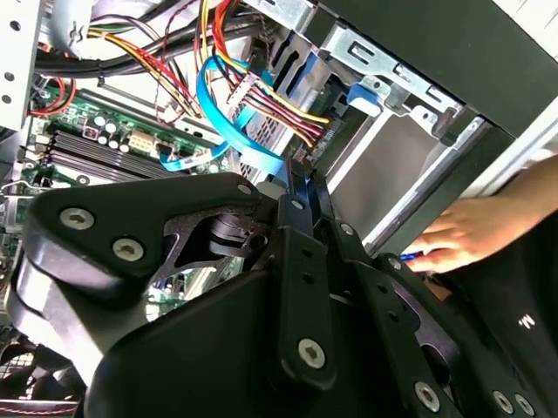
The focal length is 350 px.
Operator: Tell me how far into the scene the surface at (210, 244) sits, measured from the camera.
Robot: ~0.110 meters
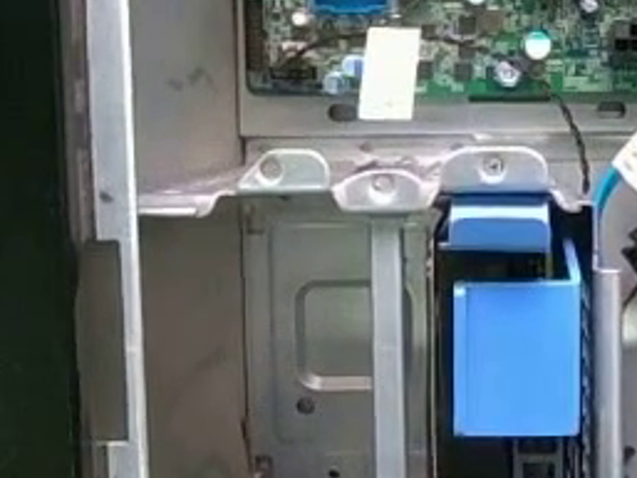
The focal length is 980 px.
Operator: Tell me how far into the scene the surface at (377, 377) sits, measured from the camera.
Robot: ~0.170 meters
